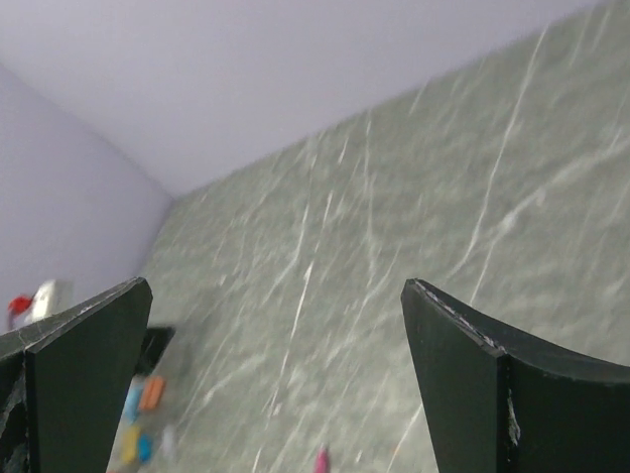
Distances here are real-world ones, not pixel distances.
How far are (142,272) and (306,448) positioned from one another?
60.5cm

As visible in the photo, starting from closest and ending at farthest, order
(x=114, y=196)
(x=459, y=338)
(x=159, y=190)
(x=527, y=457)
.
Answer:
(x=527, y=457) → (x=459, y=338) → (x=114, y=196) → (x=159, y=190)

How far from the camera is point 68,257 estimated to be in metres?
0.816

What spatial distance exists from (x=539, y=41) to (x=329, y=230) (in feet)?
1.063

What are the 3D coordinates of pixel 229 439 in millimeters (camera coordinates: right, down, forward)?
(-90, 213, 456)

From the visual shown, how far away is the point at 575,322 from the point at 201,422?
15.60 inches

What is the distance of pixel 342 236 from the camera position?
0.532 m

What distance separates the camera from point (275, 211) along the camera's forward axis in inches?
26.33

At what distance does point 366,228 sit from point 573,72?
0.262 m

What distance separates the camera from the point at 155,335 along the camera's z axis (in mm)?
578

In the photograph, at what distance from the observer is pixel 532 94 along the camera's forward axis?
18.30 inches

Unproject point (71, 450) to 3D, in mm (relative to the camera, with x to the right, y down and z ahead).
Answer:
(-55, 48, 95)

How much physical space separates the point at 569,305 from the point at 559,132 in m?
0.180

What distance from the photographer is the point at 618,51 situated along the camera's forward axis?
0.427 metres

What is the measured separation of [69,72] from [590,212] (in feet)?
2.746

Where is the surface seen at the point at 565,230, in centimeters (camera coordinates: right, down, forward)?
(20.0, -0.5, 35.6)

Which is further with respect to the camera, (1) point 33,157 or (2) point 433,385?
(1) point 33,157

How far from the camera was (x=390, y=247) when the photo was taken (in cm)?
46.9

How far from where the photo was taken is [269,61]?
649 millimetres

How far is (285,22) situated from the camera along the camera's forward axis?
0.592 metres

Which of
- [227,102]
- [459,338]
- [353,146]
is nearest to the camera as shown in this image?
[459,338]

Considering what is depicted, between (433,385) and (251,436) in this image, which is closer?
(433,385)

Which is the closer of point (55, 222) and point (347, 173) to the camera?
point (347, 173)
